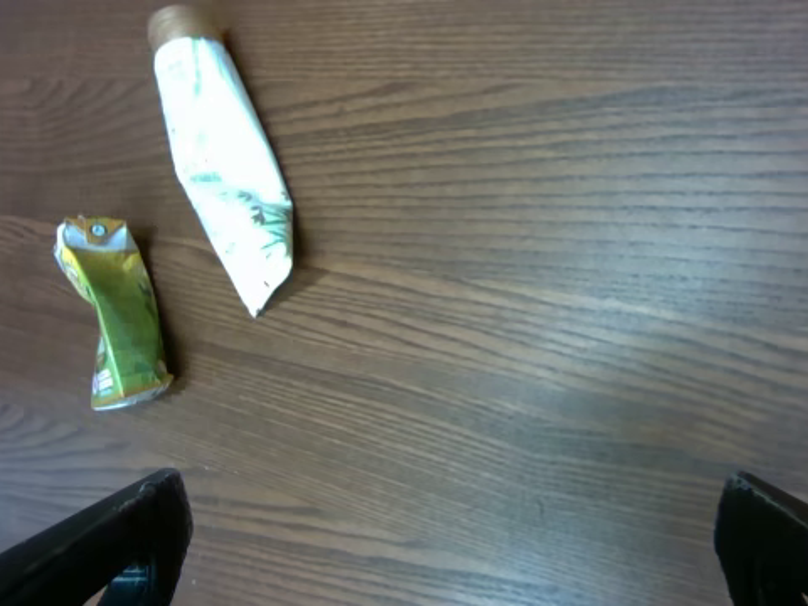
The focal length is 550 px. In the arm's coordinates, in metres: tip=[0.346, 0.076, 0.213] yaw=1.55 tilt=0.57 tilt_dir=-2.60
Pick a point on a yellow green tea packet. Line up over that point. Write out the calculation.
Yellow green tea packet: at (96, 253)
Spot straight below the gripper: (580, 379)
Error right in the picture: about -0.324 m
Error up in the picture: about 0.078 m
Picture right, in the arm's axes = (cos(yaw), sin(yaw)) = (cos(1.55), sin(1.55)) = (0.021, 1.000)
Picture up, in the arm's axes = (-sin(yaw), cos(yaw)) = (-1.000, 0.021)
Move = error right * picture right + error up * picture up = -0.324 * (0.021, 1.000) + 0.078 * (-1.000, 0.021) = (-0.085, -0.322) m
Target = tip + move = (0.346, 0.076) + (-0.085, -0.322) = (0.261, -0.246) m
Length of the move = sqrt((-0.085)^2 + (-0.322)^2) = 0.333 m
Lined up to begin with (within 0.02 m)? 0.333 >= 0.02, so no
